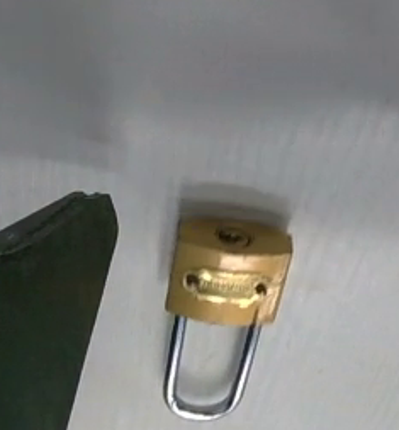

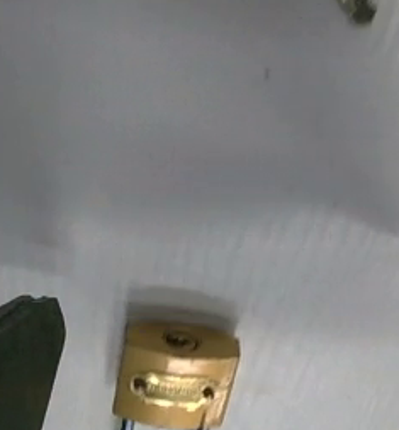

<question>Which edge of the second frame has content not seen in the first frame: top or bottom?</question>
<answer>top</answer>
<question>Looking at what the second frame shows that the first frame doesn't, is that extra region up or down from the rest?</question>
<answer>up</answer>
